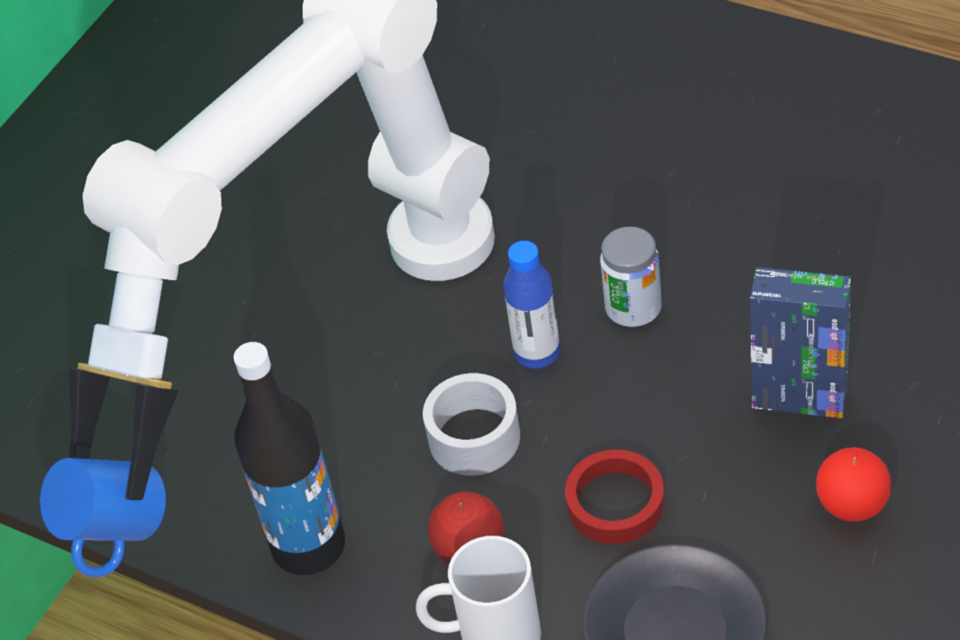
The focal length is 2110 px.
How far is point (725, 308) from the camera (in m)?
2.255
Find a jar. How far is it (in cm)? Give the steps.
Location: (631, 276)
Opposite edges: (627, 227), (634, 325)
Span in the image = √((634 − 627)² + (325 − 227)²) = 98 px
True span ≈ 10.9 cm
Distance = focal length × true span ÷ span in the image = 2110 × 10.9 ÷ 98 = 234.7 cm
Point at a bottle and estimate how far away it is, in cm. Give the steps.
Location: (285, 470)
Opposite edges: (243, 469), (320, 447)
Span in the image = √((320 − 243)² + (469 − 447)²) = 80 px
True span ≈ 7.5 cm
Distance = focal length × true span ÷ span in the image = 2110 × 7.5 ÷ 80 = 197.8 cm
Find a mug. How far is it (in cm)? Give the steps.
Location: (487, 582)
Opposite edges: (426, 588), (533, 588)
Span in the image = 533 − 426 = 107 px
True span ≈ 10.1 cm
Distance = focal length × true span ÷ span in the image = 2110 × 10.1 ÷ 107 = 199.2 cm
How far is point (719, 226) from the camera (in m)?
2.332
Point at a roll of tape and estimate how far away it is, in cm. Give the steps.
Location: (465, 399)
Opposite edges: (462, 374), (482, 473)
Span in the image = √((482 − 462)² + (473 − 374)²) = 101 px
True span ≈ 10.6 cm
Distance = focal length × true span ÷ span in the image = 2110 × 10.6 ÷ 101 = 221.4 cm
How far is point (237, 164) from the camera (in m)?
2.011
